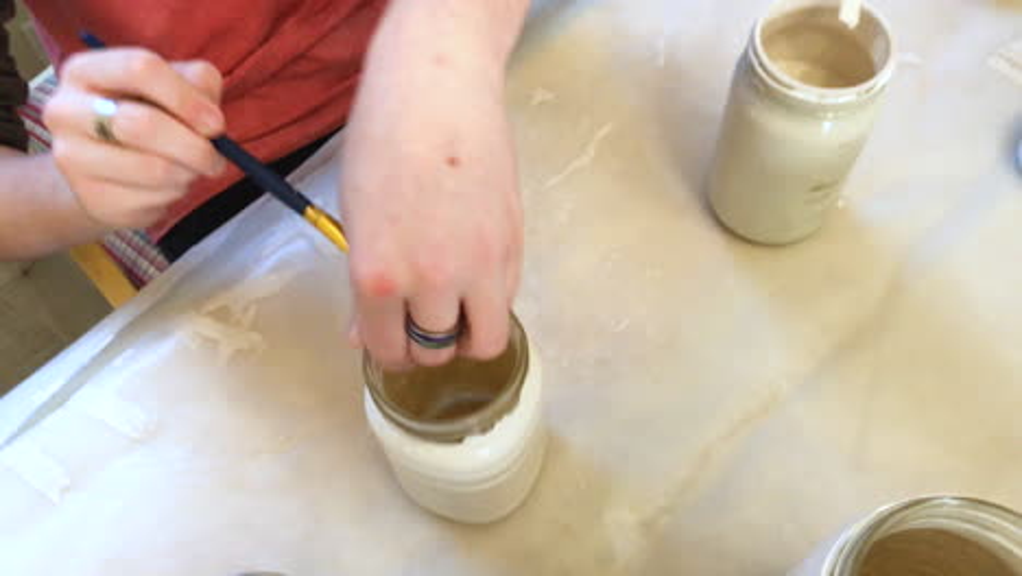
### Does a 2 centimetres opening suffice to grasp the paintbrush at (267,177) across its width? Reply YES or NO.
YES.

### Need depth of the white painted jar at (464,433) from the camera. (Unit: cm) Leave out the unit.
57.7

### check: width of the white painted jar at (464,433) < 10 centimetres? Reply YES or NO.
YES.

